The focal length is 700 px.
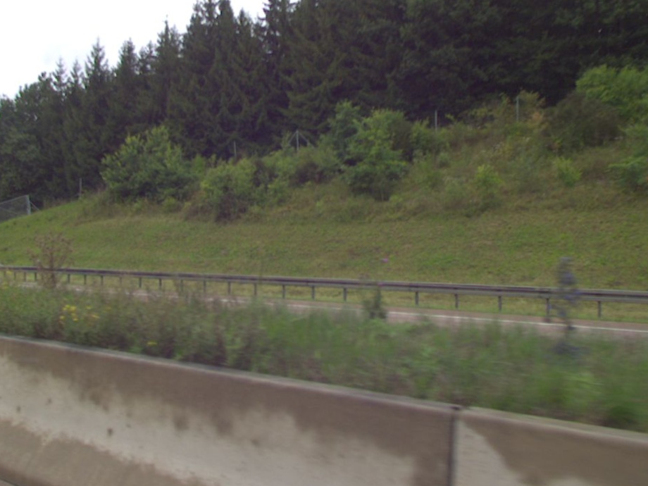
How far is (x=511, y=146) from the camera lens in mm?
38523

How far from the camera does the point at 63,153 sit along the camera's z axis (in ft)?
201

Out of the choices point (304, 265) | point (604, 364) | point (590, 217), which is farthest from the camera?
point (304, 265)

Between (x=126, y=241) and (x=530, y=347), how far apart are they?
137ft

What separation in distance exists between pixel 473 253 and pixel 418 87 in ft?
72.3

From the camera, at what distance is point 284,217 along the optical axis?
39.0 m

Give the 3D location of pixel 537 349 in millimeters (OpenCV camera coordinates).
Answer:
(1117, 546, 3953)

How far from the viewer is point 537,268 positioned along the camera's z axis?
2688 centimetres

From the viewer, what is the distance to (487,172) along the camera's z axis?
32650 millimetres

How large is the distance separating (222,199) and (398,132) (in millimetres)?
11102

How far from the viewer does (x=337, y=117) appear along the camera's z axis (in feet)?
171

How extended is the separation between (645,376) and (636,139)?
3526cm

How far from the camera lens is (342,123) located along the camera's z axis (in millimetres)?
44284

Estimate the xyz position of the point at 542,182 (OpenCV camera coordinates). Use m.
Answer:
(9.86, -2.71, 33.83)

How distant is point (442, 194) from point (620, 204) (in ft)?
28.3

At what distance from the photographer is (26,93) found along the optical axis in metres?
68.1

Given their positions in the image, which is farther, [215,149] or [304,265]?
[215,149]

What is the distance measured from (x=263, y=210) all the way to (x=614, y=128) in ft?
61.7

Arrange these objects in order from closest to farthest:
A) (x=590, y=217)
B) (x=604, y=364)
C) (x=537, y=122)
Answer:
(x=604, y=364) < (x=590, y=217) < (x=537, y=122)

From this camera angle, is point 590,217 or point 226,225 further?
point 226,225

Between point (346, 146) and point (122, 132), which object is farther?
point (122, 132)

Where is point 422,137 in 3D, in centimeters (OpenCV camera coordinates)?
(556, -590, 4137)

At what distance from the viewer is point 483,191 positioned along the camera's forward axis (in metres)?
34.9
